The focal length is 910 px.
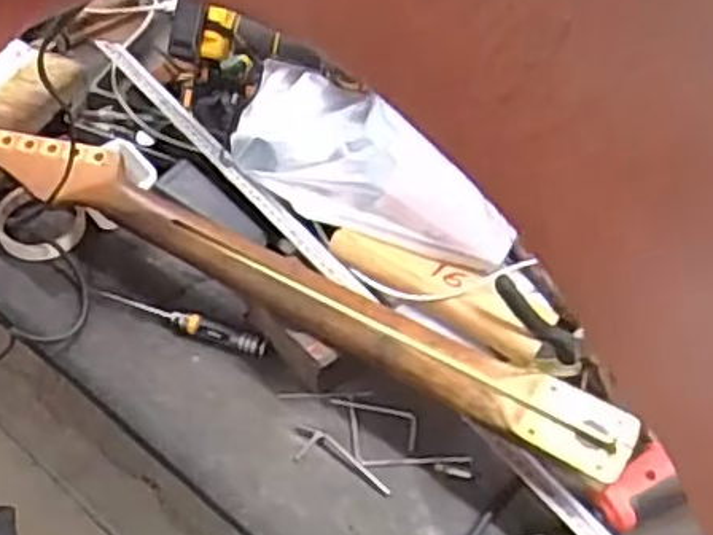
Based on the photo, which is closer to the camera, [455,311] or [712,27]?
[712,27]

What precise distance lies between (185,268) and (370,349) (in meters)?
0.221

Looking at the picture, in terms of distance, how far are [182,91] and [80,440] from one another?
0.809m

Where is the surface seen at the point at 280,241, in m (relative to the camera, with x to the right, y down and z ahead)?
(-0.069, -0.024, 0.822)

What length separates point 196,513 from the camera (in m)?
1.446

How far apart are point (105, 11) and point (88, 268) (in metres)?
0.339

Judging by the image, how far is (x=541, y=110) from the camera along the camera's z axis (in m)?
0.450

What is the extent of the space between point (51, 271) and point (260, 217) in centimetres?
21.2

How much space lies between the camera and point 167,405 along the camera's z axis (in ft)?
2.548

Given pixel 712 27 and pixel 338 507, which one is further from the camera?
pixel 338 507

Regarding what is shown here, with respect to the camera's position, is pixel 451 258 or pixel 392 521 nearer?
pixel 392 521

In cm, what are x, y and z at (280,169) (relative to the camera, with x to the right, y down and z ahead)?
(-7.0, -9.0, 83.6)

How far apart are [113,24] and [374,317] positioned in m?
0.532

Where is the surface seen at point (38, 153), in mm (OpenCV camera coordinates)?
(-300, -108, 836)

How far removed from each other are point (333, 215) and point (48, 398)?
0.919m

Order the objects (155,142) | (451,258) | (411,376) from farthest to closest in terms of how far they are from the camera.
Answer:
(155,142) > (451,258) > (411,376)

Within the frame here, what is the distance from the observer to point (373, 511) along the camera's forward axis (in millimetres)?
730

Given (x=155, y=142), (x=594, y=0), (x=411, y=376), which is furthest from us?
(x=155, y=142)

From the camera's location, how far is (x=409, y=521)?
0.733m

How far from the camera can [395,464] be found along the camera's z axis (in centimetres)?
75.8

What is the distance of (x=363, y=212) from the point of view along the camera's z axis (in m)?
0.829

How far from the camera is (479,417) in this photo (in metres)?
0.712

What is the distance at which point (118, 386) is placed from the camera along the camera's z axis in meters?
0.786
